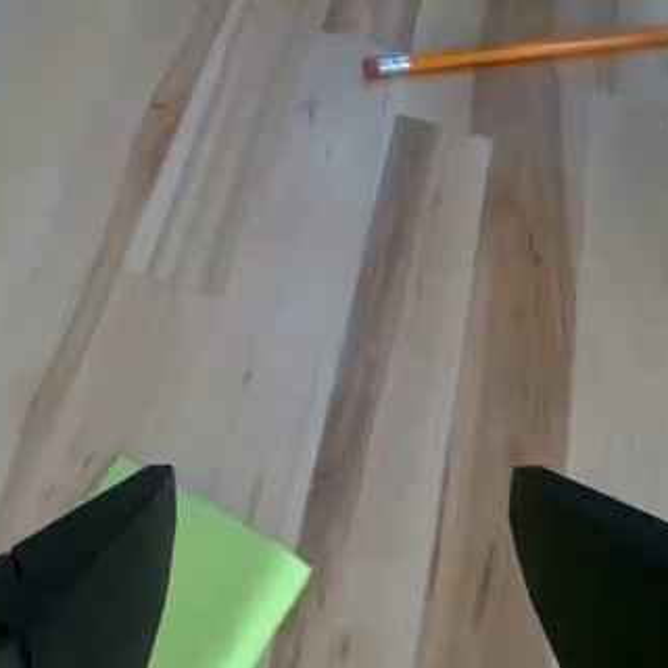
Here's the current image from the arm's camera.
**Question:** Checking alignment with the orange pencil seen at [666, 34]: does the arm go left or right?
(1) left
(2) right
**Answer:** 2

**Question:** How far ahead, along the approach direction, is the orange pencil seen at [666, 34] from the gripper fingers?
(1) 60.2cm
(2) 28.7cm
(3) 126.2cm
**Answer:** 2

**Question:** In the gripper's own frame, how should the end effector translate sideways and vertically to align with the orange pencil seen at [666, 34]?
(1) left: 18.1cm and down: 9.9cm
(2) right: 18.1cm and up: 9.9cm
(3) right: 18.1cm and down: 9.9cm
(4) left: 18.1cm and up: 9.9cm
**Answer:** 2

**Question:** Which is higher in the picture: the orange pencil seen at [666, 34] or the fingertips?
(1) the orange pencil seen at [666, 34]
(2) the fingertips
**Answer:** 1

